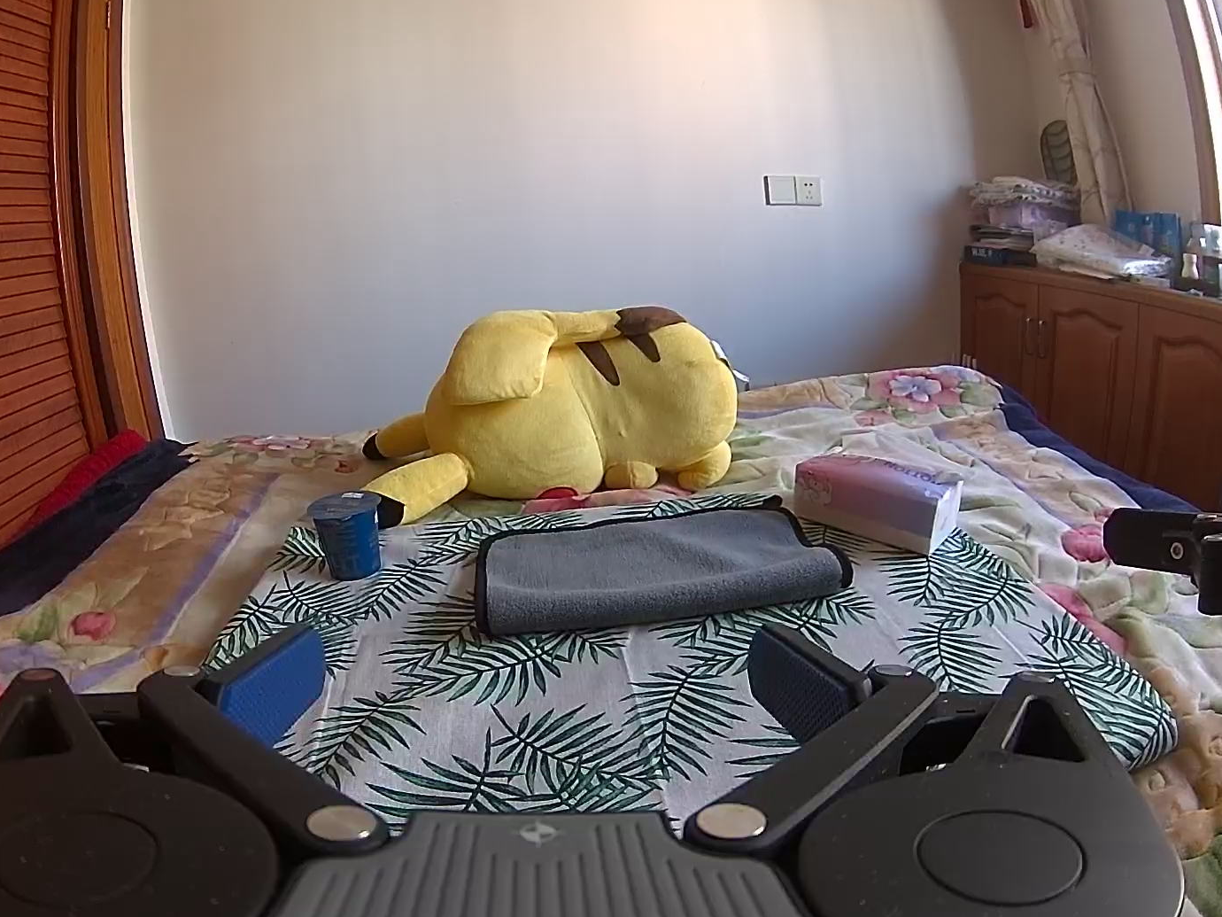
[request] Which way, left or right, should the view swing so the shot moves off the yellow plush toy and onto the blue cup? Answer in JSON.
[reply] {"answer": "left"}
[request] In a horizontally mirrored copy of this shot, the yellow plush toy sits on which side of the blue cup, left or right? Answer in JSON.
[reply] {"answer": "left"}
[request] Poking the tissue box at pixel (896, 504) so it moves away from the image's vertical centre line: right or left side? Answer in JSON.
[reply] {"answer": "left"}
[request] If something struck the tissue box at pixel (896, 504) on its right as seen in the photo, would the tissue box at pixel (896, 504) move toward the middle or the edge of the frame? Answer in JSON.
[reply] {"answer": "the middle"}
